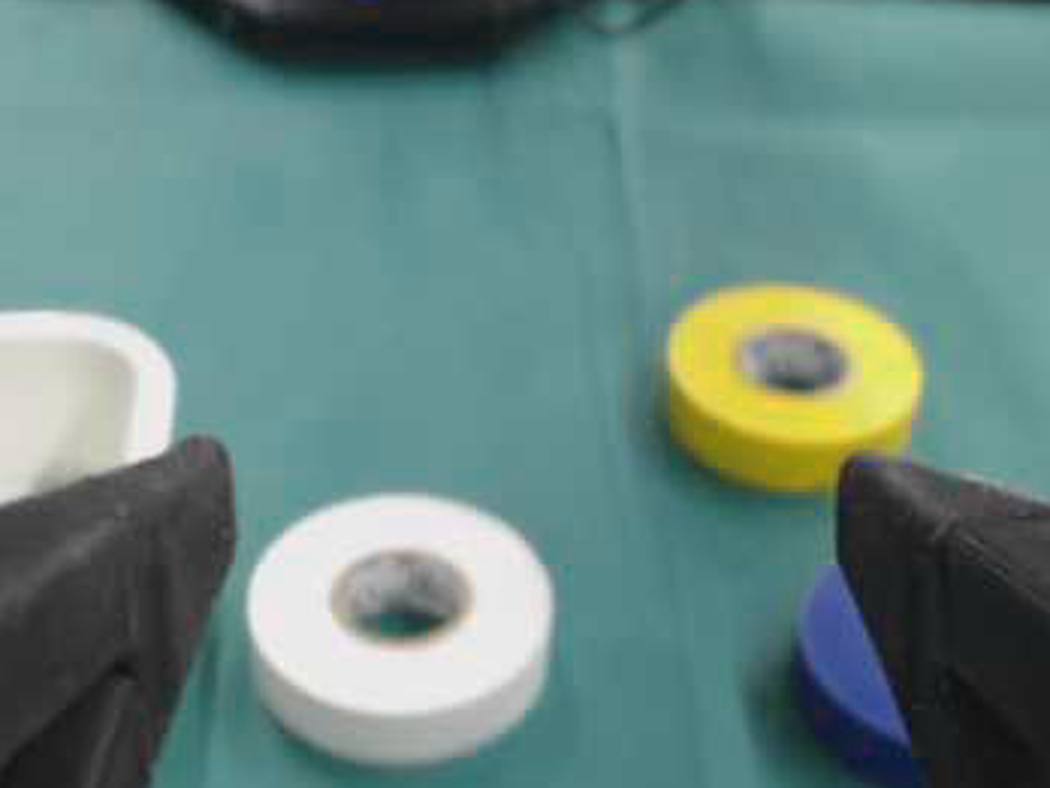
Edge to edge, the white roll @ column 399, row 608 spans 7.4 centimetres.
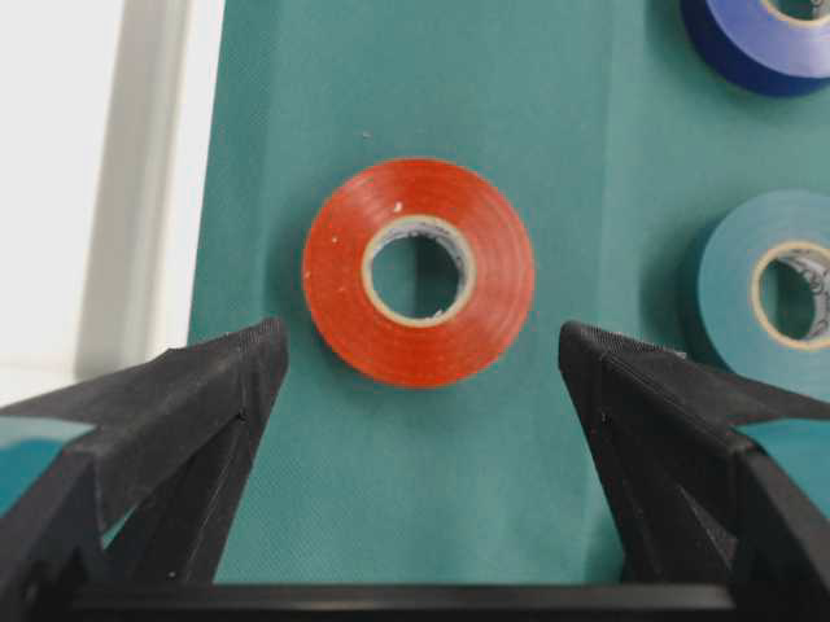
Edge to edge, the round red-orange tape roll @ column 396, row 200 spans 7.4 centimetres.
